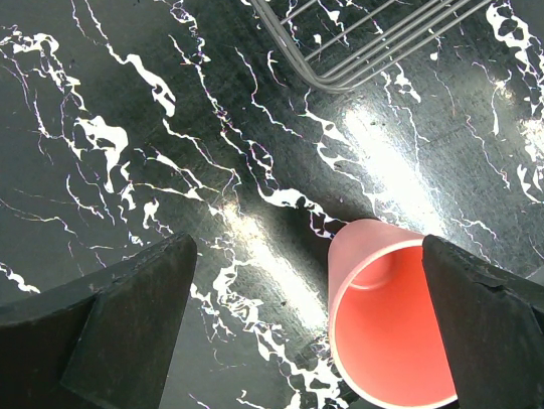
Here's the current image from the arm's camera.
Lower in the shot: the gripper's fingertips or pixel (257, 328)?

pixel (257, 328)

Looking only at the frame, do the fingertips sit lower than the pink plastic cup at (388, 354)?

no

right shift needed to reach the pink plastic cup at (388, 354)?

yes

